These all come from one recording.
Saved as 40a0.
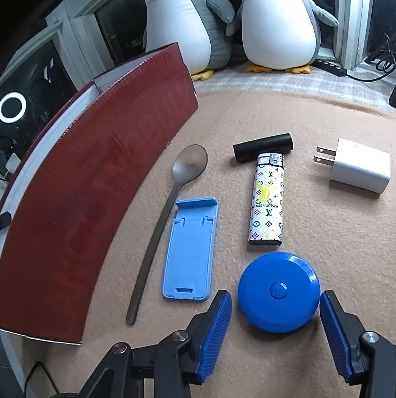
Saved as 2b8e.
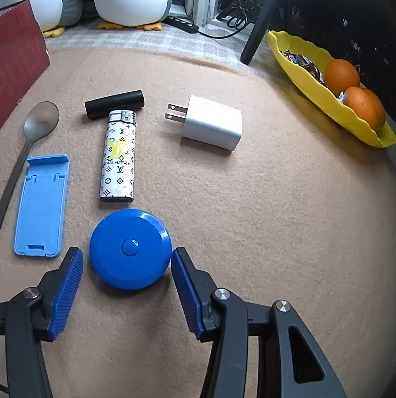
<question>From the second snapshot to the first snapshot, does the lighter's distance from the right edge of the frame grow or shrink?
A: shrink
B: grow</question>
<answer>A: shrink</answer>
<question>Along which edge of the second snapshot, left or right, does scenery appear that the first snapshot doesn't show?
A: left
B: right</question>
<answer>B: right</answer>
